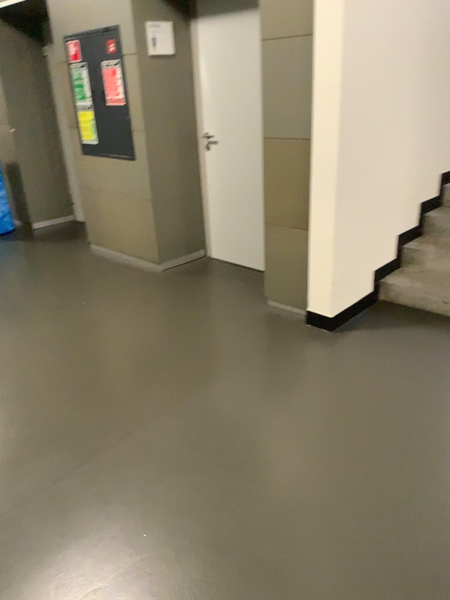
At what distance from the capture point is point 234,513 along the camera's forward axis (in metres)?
1.75

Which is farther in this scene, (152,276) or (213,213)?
(213,213)

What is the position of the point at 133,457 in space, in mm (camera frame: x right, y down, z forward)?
(-370, 669, 2031)

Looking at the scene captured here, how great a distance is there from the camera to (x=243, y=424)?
7.19 feet

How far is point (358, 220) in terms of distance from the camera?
9.08 ft

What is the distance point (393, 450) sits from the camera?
200 centimetres

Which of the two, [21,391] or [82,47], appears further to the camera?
[82,47]

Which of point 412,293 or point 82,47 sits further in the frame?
point 82,47

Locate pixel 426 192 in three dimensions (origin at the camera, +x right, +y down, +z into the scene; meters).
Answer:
(1.39, -0.69, 3.40)

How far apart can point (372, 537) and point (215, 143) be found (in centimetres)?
307

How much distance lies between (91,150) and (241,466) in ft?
10.7

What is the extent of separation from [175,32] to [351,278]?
2157mm

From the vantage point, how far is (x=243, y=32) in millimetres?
3426

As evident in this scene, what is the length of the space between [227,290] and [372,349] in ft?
4.03

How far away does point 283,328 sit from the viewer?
9.84 feet

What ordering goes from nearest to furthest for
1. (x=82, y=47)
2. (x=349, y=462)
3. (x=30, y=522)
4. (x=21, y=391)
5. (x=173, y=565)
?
(x=173, y=565)
(x=30, y=522)
(x=349, y=462)
(x=21, y=391)
(x=82, y=47)

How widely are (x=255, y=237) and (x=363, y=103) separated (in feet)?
5.07

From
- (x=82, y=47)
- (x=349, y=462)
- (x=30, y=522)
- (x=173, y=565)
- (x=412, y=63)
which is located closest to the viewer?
(x=173, y=565)

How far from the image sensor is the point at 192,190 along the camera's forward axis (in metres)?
3.99

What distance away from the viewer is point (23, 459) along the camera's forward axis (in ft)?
6.75

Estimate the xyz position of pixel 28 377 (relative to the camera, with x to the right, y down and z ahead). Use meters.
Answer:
(-1.03, 0.44, 2.61)

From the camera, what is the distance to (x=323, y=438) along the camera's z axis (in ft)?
6.84

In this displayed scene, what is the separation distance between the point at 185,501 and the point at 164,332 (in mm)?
1333
